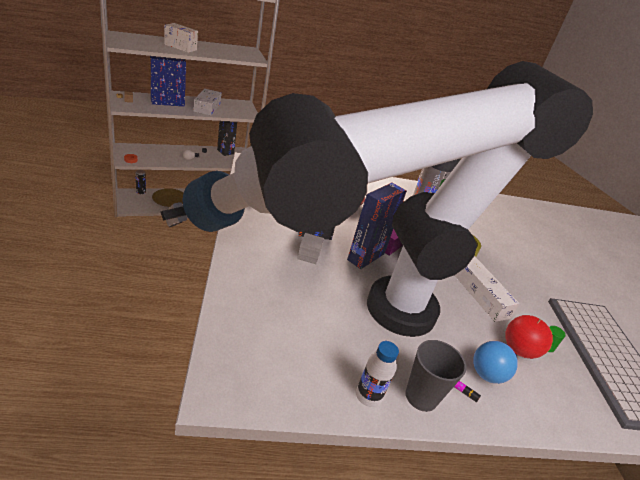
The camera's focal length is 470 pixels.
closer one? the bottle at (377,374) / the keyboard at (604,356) the bottle
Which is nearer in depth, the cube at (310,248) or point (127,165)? the cube at (310,248)
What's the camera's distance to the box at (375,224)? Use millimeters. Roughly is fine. 914 millimetres
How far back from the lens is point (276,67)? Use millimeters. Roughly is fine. 3792 millimetres
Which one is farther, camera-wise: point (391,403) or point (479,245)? point (479,245)
